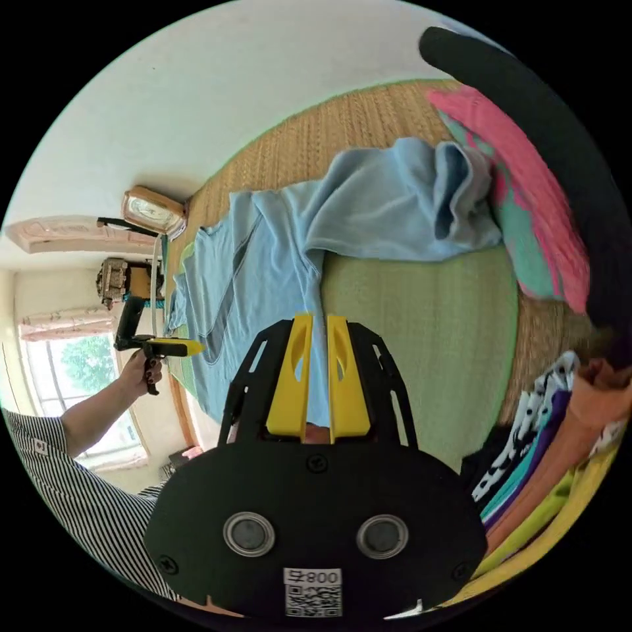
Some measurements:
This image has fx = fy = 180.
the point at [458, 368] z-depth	20.3 cm
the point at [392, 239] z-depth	23.7 cm
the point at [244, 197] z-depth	42.2 cm
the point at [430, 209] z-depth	19.8 cm
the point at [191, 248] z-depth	67.0 cm
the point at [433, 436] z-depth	22.0 cm
